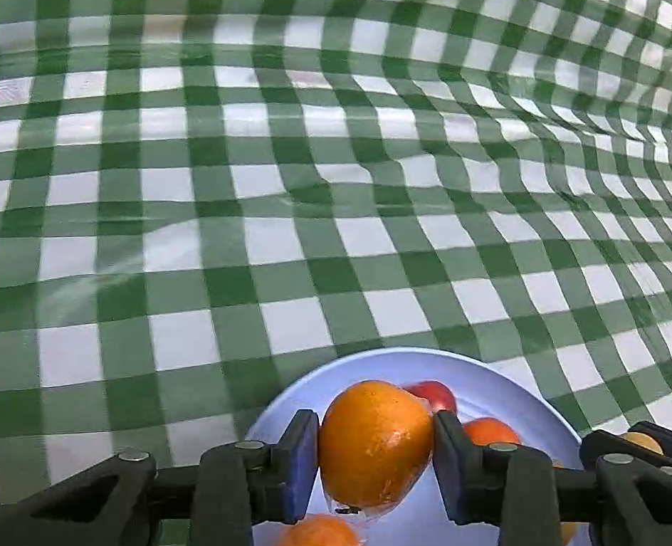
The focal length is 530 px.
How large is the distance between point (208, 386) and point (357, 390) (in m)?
0.128

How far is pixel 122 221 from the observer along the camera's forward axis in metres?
0.291

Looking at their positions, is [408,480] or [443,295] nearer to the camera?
[408,480]

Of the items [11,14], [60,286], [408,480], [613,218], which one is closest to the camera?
[408,480]

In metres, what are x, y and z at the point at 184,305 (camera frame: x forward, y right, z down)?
(0.271, -0.080, 0.016)

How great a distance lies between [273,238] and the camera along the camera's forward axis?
1.028 ft

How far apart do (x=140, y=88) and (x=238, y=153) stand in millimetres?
101

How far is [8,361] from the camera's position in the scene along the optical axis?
22.5 centimetres

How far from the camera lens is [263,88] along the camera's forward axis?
0.395 m

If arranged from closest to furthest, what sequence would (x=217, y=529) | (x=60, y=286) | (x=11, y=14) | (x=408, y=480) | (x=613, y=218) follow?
(x=217, y=529) → (x=408, y=480) → (x=60, y=286) → (x=11, y=14) → (x=613, y=218)

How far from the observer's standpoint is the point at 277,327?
0.277 m

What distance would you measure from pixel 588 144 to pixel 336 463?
460 millimetres

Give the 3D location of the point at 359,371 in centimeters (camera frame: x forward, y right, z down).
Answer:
(25.2, 1.1, 4.8)

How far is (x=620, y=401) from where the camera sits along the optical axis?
31.1 cm

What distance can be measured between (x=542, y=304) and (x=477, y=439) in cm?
14.8

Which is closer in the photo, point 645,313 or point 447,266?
point 447,266

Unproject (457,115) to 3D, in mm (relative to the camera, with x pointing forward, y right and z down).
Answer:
(440, 104, -138)

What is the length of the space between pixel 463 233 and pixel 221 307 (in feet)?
0.577

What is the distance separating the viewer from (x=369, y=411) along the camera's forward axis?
0.136 m

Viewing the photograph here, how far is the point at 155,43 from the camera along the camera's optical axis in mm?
384

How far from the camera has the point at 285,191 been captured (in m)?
0.343
